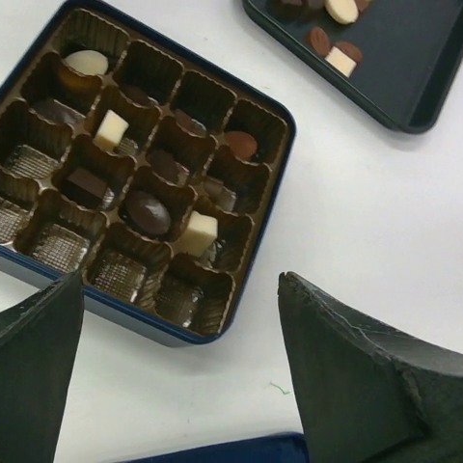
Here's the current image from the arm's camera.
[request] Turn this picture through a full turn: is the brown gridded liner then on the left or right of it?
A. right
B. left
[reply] B.
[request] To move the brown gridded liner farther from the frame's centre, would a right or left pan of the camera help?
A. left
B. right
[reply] B.
